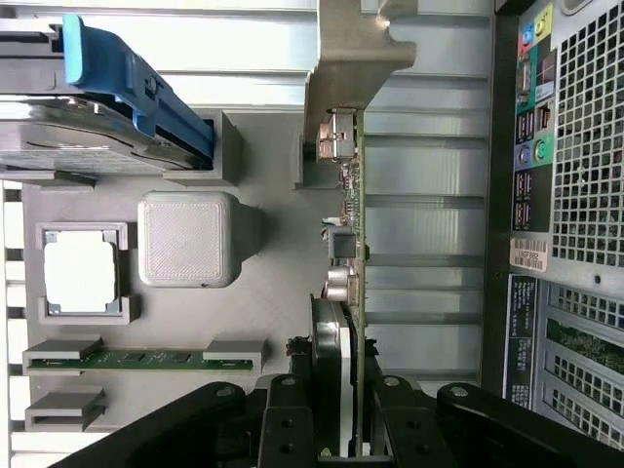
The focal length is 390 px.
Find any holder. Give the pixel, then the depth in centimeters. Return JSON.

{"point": [236, 350], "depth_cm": 23.4}

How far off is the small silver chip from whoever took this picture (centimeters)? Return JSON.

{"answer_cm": 23.6}

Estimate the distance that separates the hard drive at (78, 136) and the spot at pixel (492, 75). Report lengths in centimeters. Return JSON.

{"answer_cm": 22.9}

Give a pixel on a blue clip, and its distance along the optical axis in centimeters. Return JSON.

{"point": [136, 83], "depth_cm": 11.1}

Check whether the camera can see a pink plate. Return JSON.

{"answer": false}

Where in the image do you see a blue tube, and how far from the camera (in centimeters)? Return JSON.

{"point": null, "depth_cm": null}

